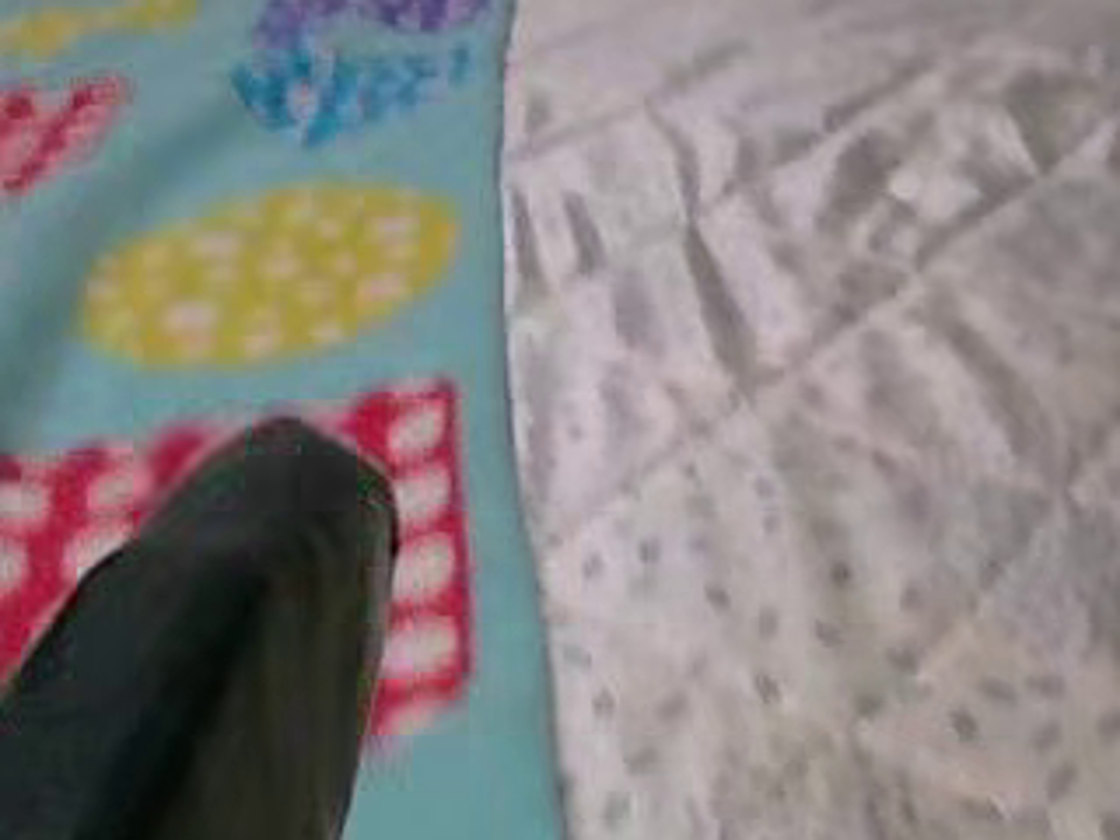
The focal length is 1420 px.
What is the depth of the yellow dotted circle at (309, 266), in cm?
49.6
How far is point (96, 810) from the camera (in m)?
0.060
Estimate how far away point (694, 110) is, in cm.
63.4
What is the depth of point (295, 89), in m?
0.678
